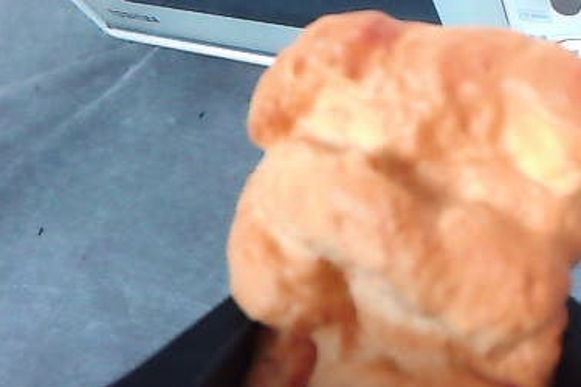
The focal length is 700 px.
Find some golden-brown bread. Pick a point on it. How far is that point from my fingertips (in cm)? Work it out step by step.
Where the fingertips would meet: at (400, 289), depth ~ 12.3 cm
Golden-brown bread: at (423, 217), depth ~ 8.1 cm
Forward = object depth - fingertip depth = 8.1 - 12.3 = -4.2 cm
Right of the fingertips ~ 0.2 cm
Down from the fingertips ~ -1.8 cm
Distance = sqrt(forward**2 + right**2 + down**2) = sqrt((-4.2)**2 + 0.2**2 + (-1.8)**2) = 4.6 cm
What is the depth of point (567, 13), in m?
0.237
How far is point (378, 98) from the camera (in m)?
0.086
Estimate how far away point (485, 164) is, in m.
0.086
